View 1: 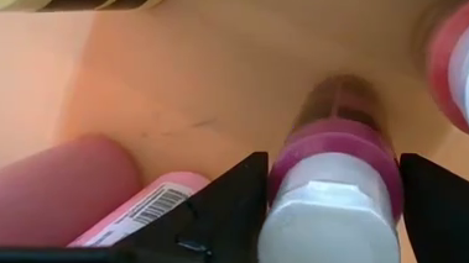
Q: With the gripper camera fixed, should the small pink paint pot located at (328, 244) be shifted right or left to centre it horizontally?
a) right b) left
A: b)
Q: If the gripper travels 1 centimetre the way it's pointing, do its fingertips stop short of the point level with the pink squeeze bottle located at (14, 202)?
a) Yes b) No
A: a)
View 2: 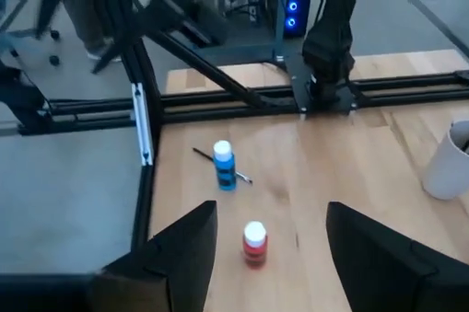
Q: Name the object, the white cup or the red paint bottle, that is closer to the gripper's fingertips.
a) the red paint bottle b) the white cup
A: a)
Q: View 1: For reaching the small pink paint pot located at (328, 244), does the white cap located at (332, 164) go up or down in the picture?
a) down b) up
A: a)
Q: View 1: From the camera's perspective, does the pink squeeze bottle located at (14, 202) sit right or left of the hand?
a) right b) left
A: b)
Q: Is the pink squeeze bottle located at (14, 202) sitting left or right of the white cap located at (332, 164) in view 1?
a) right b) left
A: b)
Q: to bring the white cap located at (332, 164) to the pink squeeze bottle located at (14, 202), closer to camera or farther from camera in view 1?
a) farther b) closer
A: a)
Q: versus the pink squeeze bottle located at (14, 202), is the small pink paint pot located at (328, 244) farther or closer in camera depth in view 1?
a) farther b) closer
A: b)
